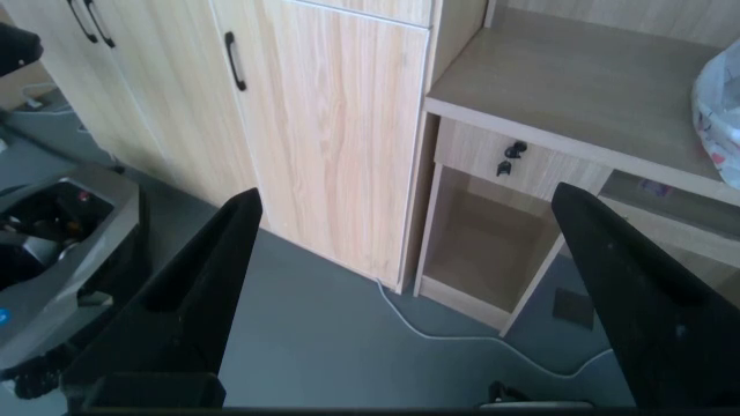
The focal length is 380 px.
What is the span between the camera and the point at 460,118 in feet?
1.963

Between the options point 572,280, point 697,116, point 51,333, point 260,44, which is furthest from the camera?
point 572,280

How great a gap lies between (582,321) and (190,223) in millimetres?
1161

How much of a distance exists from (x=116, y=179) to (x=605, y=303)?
3.986 feet

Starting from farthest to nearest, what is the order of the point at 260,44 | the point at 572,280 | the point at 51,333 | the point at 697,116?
the point at 572,280
the point at 51,333
the point at 260,44
the point at 697,116

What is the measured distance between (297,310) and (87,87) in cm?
84.9

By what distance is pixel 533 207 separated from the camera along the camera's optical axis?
1.082m

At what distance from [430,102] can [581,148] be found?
230 mm

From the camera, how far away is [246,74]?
0.742m

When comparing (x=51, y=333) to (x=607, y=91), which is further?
(x=51, y=333)

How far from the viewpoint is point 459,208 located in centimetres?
111.2

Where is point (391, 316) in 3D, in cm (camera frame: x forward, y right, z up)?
(102.0, 5.9, -27.2)

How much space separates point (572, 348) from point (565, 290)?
0.163m

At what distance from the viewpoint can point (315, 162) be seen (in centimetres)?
82.1

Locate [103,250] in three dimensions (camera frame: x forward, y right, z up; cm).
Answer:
(93.5, -65.2, -8.8)

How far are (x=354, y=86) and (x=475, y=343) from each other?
27.82 inches

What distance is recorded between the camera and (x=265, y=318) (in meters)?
1.012

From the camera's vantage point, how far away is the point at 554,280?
3.572ft

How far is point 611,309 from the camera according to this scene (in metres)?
0.100

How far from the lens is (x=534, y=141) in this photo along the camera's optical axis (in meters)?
0.569

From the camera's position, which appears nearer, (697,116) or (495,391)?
(697,116)

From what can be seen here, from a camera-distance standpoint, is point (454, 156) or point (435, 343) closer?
point (454, 156)

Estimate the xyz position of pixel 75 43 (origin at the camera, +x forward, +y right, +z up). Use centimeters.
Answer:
(93.9, -72.2, 42.1)
